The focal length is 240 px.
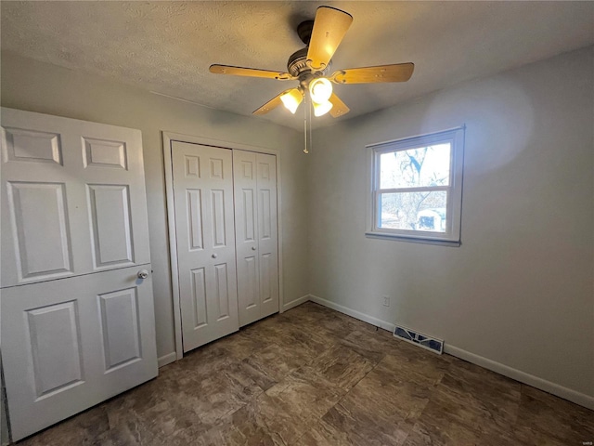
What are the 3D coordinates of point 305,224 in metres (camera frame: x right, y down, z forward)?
(0.13, 0.02, 3.42)

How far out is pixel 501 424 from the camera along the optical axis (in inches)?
60.5

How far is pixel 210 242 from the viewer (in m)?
2.46

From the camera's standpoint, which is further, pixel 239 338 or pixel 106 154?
pixel 239 338

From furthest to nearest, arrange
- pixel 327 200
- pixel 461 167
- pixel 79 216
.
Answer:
1. pixel 327 200
2. pixel 461 167
3. pixel 79 216

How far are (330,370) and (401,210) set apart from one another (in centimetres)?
169

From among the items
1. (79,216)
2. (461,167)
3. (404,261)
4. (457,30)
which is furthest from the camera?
(404,261)

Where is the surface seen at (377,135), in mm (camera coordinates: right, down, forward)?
(874, -955, 2600)

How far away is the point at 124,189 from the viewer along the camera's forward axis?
1.80m

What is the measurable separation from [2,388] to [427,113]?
12.1ft

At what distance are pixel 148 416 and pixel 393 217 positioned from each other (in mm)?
2679

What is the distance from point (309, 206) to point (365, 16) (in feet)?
7.59

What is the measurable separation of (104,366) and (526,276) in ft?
10.7

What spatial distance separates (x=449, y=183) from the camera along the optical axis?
217 centimetres

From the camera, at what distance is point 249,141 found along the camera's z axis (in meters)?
2.71

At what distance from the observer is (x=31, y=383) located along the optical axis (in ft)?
4.94

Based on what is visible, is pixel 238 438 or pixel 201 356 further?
pixel 201 356

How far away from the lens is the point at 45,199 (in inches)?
59.8

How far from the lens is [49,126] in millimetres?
1508

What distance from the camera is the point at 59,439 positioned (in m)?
1.49

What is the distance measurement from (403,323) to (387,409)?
40.8 inches

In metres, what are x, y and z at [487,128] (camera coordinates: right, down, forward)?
(1.54, -0.76, 1.93)

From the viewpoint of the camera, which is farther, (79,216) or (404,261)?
(404,261)
